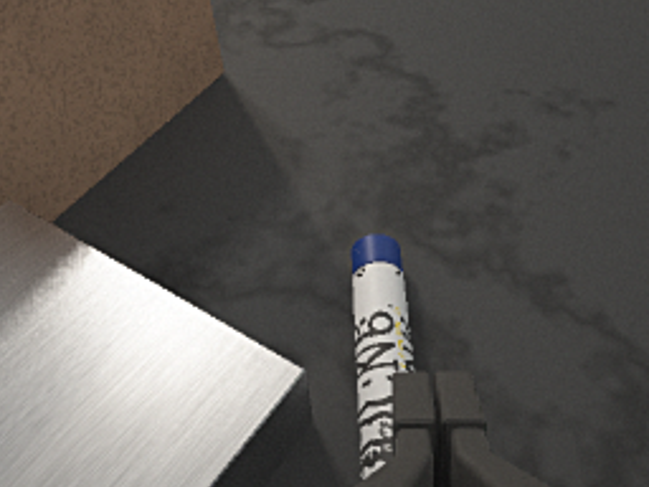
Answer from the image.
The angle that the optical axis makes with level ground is 48°.
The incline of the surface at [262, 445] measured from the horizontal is 89°.
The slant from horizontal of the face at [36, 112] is 90°.
